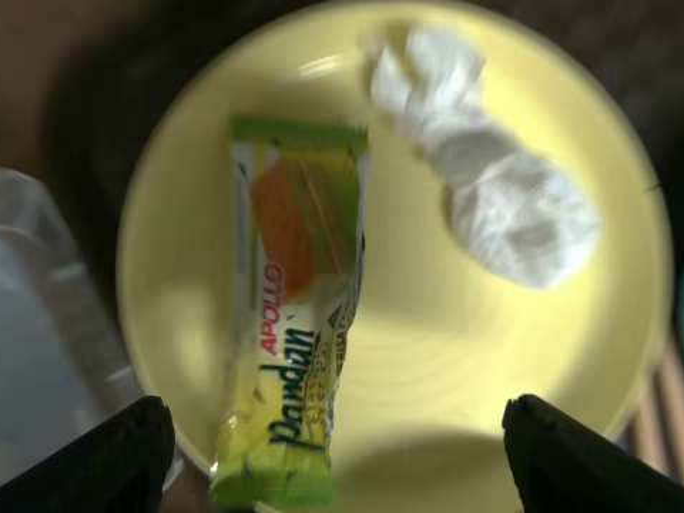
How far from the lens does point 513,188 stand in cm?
14.8

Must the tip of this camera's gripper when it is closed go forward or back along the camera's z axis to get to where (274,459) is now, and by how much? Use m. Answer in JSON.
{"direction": "forward", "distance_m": 0.058}

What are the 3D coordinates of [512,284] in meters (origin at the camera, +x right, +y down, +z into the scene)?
(0.064, 0.010, 0.174)

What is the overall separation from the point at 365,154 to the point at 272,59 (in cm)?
4.8

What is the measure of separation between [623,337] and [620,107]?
88 mm

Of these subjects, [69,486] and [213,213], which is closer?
[69,486]

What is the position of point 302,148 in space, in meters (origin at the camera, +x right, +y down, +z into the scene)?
(-0.014, -0.039, 0.170)

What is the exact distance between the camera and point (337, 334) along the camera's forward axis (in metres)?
0.168

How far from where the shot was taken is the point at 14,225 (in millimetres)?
182

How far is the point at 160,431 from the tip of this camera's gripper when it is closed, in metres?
0.034

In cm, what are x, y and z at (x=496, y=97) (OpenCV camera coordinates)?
(5.6, -5.8, 16.8)

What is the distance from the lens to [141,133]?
0.599 feet

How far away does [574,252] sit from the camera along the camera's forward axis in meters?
0.144

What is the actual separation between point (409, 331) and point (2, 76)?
7.71 inches

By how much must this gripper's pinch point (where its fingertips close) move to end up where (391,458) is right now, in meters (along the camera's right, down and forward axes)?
(0.021, 0.042, 0.078)

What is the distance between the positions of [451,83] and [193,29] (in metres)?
0.106

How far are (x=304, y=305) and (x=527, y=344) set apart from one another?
8.4 centimetres

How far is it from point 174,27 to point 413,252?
0.132 metres

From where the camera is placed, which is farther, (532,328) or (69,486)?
(532,328)

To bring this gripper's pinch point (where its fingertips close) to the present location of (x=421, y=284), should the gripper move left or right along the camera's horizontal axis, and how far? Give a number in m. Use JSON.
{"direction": "right", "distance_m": 0.032}

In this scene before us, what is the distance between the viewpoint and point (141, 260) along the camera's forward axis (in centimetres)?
16.1

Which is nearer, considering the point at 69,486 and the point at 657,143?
the point at 69,486

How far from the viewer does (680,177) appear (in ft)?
0.579

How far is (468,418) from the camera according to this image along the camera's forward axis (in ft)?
0.567

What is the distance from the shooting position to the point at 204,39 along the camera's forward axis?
0.184m
